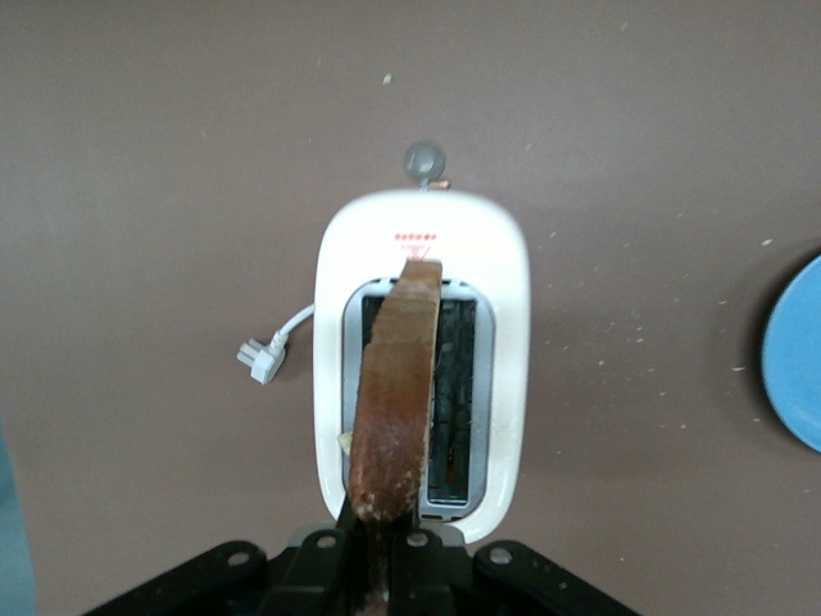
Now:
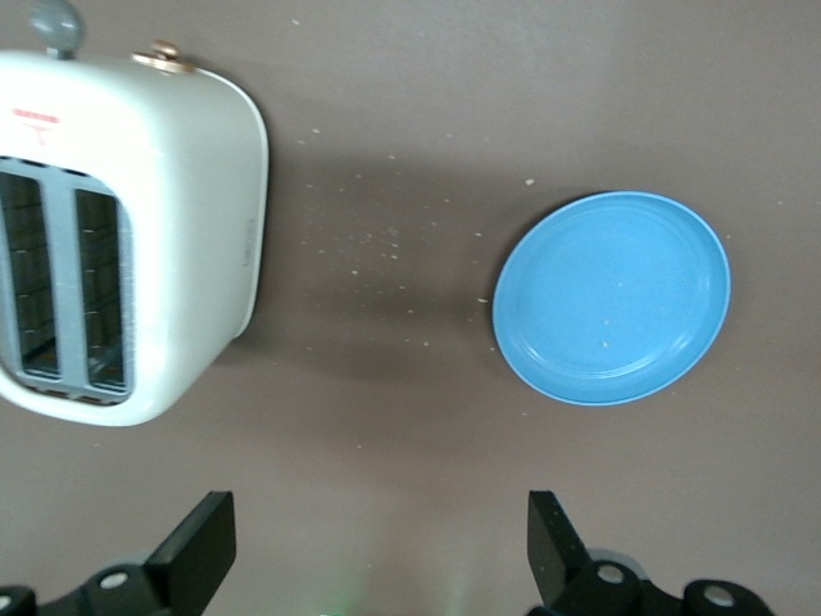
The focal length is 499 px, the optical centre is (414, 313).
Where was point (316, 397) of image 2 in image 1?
[569, 506]
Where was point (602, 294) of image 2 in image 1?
out of view
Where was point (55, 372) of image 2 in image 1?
hidden
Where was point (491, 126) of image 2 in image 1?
[720, 198]
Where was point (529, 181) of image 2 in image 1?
[766, 241]
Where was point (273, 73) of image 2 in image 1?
[509, 192]
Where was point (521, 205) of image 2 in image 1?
[762, 266]
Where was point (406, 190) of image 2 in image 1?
[644, 273]
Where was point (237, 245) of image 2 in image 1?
hidden
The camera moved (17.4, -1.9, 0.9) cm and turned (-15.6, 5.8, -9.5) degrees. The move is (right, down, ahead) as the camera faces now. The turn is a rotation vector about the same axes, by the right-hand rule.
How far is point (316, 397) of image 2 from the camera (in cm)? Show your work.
In image 1: (569, 506)
Lens distortion: small
Corrected for the turn = (569, 506) rotated by (15.6, -5.8, 9.5) degrees = (487, 376)
Parallax in x = 487 - 316 = 171 px
Pixels from centre = 487 - 414 = 73 px
Depth = (focal length * move right - pixels from centre * move ahead) / parallax = (499 * 17.4 - 73 * 0.9) / 171 = (8682.6 - 65.7) / 171 = 8616.9 / 171 = 50.4 cm
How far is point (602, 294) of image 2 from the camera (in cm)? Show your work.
In image 1: out of view, so can't triangulate
Depth ~ 44.0 cm
